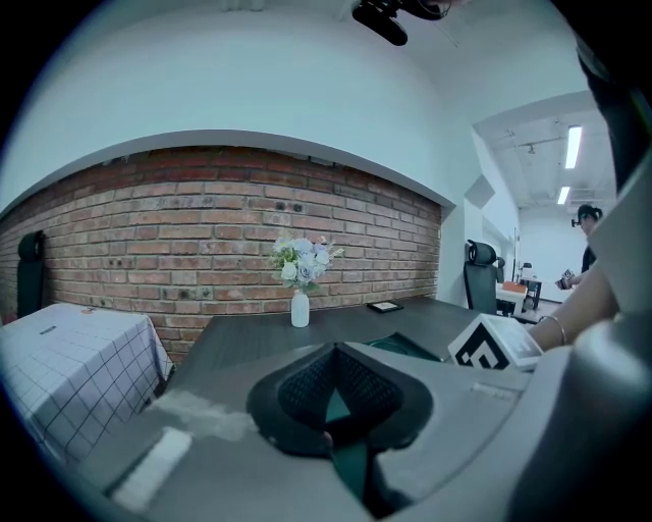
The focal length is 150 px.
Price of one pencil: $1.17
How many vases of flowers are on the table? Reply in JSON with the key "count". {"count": 1}
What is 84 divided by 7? 84 divided by 7 is 12.
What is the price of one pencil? It is $1.17.
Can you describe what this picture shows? A wide-angle view of a room shows a dark table with a vase of flowers on it, a brick wall behind, a table with a checked cloth on the left, and a person in the background on the right.
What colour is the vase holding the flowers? The vase is white.
What's the camera depth reading for the spot at (403,346)? Give it in m. Just the number. 0.294
